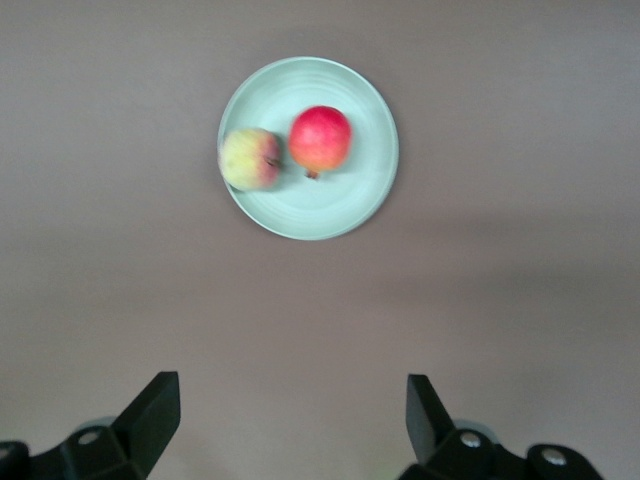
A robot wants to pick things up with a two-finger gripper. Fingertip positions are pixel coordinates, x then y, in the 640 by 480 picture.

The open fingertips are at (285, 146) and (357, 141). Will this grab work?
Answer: Yes

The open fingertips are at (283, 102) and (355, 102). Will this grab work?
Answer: No

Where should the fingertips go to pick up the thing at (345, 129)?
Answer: [[320, 101], [321, 177]]

